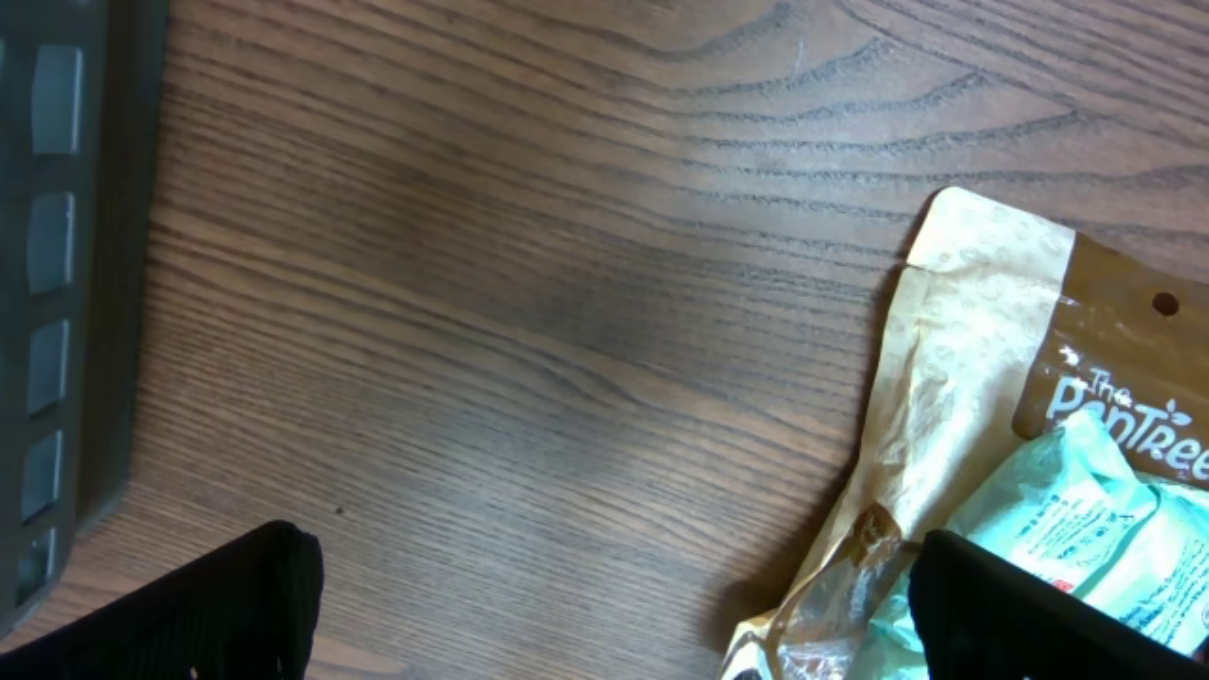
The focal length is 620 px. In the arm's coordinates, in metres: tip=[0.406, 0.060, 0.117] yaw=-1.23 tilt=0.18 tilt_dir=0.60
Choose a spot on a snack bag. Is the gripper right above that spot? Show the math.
Snack bag: pixel (1043, 331)
Where the gripper would land: (620, 340)
Gap right in the image ≈ 0.131 m
Gap up in the image ≈ 0.011 m
Image right, in the arm's axes = (cos(yaw), sin(yaw)) = (cos(-1.23), sin(-1.23)) = (0.334, -0.942)
Image up, in the arm's axes = (-sin(yaw), cos(yaw)) = (0.942, 0.334)
Move = gap right × image right + gap up × image up = 0.131 × (0.334, -0.942) + 0.011 × (0.942, 0.334) = (0.054, -0.120) m
Goal = tip + move = (0.406, 0.060) + (0.054, -0.120) = (0.460, -0.060) m
Length of the move = √(0.054² + (-0.120)²) = 0.132 m
Lined up (within 0.02 m)? 0.132 ≥ 0.02, so no
